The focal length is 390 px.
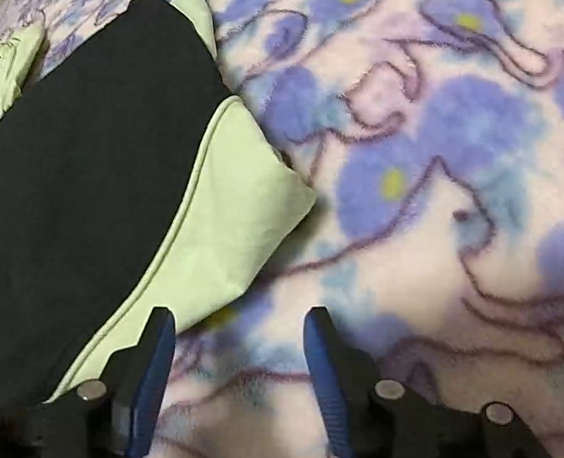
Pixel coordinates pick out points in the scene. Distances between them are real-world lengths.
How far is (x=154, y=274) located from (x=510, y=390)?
13.6 cm

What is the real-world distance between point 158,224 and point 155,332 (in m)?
0.071

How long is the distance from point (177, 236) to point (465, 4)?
0.174 metres

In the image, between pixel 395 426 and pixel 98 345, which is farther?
pixel 98 345

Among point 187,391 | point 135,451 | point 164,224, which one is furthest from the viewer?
point 164,224

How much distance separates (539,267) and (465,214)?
31 mm

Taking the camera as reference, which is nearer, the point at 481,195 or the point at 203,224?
the point at 481,195

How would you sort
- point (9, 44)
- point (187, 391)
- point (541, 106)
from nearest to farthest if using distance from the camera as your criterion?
point (541, 106), point (187, 391), point (9, 44)

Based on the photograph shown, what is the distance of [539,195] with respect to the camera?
100mm

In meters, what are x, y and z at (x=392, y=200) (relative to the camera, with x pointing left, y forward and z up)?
(-0.039, 0.132, 0.010)

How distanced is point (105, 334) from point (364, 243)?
0.372 ft

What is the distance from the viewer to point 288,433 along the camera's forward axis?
0.115 meters

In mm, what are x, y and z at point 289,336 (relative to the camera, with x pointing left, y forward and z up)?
(-3, 134, -39)

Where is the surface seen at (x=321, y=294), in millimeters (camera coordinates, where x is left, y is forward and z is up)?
(-14, 135, -23)

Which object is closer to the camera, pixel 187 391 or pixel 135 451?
pixel 135 451

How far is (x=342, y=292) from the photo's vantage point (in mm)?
130

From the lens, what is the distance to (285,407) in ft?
0.398

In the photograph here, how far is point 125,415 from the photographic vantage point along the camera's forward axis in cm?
6.9

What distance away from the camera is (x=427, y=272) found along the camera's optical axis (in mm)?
115

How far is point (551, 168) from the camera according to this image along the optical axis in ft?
0.329

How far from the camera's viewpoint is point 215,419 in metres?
0.127

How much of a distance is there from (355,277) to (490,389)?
2.37 inches

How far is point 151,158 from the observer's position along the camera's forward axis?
0.583 feet
